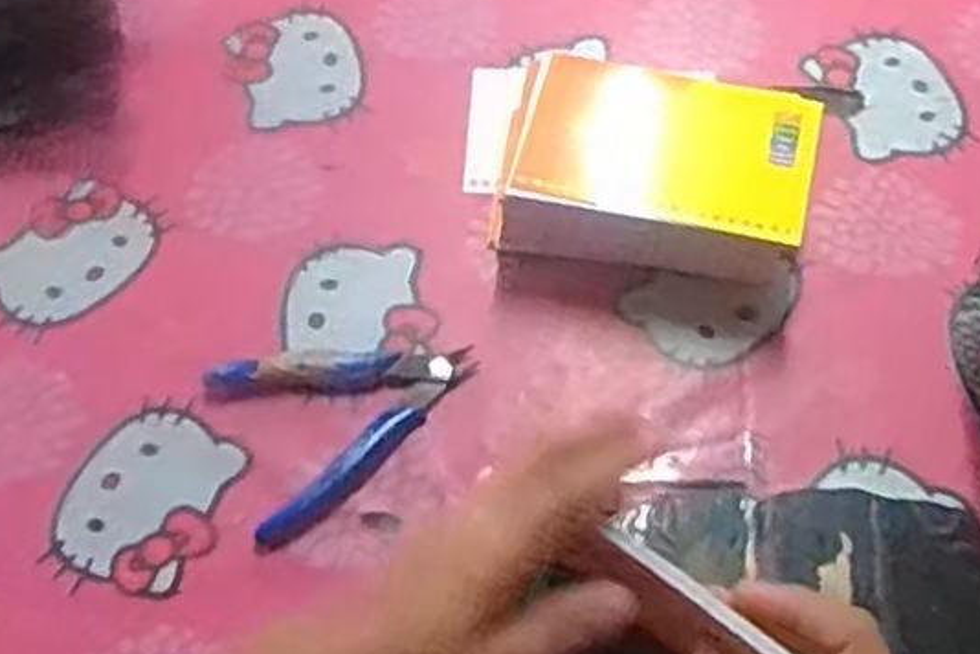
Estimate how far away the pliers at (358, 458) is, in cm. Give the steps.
Opposite edges: (204, 375), (468, 375)
True size across the view ≈ 12.1 cm
Size in pixels = 468 − 204 = 264 px
Focal length ≈ 1200 px
Depth = focal length × true size ÷ size in pixels = 1200 × 12.1 ÷ 264 = 55.0 cm
